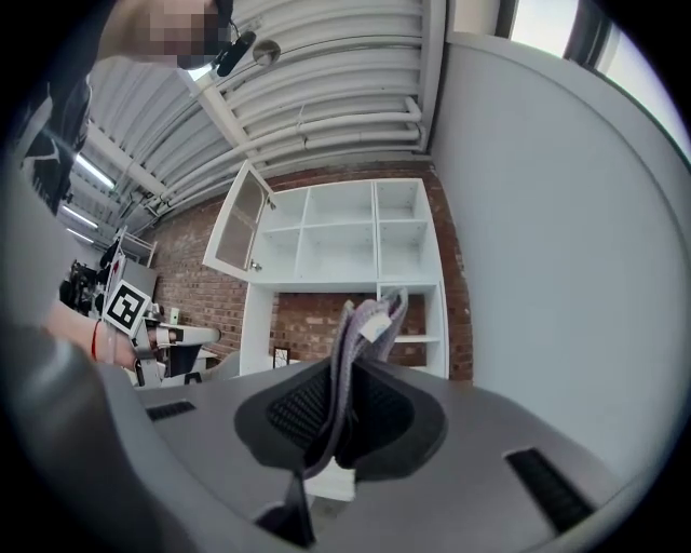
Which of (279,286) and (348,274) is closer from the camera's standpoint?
(279,286)

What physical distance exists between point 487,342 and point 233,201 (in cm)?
155.7

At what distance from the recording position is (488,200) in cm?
66.0

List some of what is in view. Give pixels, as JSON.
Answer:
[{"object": "cloth", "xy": [361, 323]}]

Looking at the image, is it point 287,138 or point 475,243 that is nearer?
point 475,243

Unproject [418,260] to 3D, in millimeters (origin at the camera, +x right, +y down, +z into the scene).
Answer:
(440, -103, 965)

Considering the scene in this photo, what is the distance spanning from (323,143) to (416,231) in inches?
46.19

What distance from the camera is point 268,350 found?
0.940m

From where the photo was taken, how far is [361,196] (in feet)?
3.281

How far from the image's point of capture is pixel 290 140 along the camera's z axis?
48.27 inches

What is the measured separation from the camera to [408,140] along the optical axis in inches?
47.64

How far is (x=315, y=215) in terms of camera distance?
104.8 centimetres

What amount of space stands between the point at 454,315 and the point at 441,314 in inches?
15.58

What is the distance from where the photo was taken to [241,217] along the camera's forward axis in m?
0.753

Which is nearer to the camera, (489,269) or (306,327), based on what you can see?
(489,269)

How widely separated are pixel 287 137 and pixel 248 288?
55.36 inches

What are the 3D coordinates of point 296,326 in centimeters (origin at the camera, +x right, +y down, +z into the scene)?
(-34.1, 32.9, 103.2)

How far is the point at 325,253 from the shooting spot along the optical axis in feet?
3.524
